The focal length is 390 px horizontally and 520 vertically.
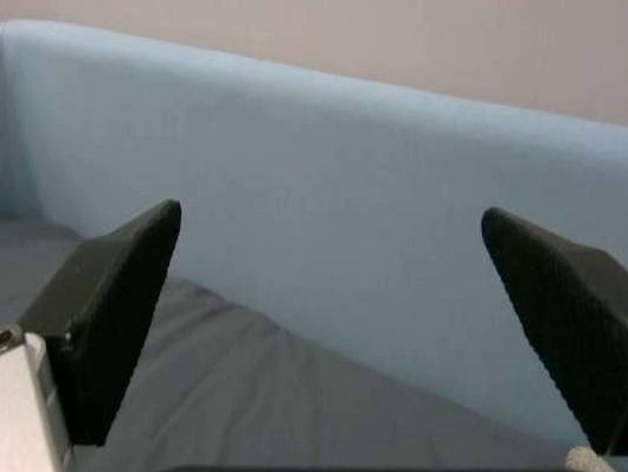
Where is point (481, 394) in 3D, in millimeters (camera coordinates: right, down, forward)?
(288, 204, 677)

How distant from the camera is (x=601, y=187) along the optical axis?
1.822ft

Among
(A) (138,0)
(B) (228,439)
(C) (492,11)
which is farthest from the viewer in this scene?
(A) (138,0)

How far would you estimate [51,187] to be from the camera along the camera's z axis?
0.920 m

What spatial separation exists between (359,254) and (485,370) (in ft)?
0.845

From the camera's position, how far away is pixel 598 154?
1.808 feet

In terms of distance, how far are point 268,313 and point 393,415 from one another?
0.306 meters

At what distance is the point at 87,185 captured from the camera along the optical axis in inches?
34.51

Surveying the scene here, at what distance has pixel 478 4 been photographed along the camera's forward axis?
0.668m

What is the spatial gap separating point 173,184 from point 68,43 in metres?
0.344

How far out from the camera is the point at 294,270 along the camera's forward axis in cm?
74.4

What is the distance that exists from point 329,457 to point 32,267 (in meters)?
0.649

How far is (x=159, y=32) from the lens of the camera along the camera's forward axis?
868mm

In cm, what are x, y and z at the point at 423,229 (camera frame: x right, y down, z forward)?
(18.2, -0.9, 64.7)

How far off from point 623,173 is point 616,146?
0.098ft

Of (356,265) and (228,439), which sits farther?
(356,265)

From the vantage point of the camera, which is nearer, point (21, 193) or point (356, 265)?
point (356, 265)

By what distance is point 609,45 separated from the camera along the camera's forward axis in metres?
0.630

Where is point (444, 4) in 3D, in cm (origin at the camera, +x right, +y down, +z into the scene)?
(23.4, -31.1, 68.3)

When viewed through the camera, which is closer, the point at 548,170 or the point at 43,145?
the point at 548,170

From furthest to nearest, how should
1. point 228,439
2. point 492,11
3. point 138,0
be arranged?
point 138,0 > point 492,11 > point 228,439

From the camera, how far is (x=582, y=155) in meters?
0.556

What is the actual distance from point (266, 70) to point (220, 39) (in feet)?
0.655
